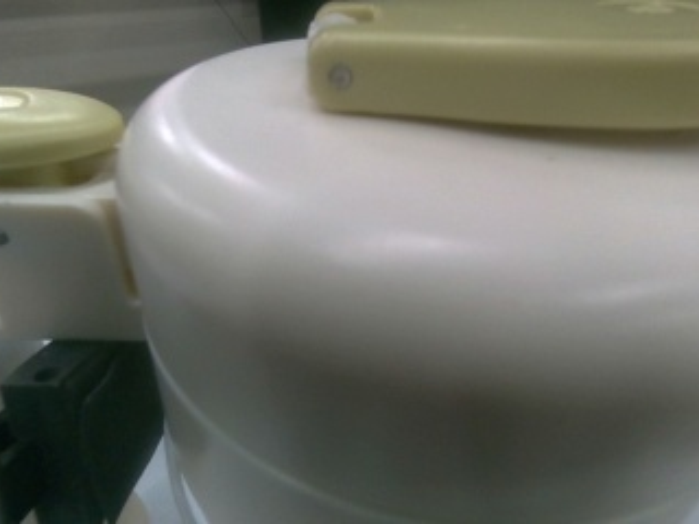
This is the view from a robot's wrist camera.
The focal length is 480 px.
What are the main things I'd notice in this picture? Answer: Rounded white container, yellowish-cream top piece, white part with a rounded yellowish cap, dark blocky part
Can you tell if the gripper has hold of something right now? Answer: No clear grasp visible
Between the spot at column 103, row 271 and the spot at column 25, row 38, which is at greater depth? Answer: spot at column 25, row 38
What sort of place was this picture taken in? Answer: It's a close-up with a blurry grey background, so the setting isn't clear.
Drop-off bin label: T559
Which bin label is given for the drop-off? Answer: T559
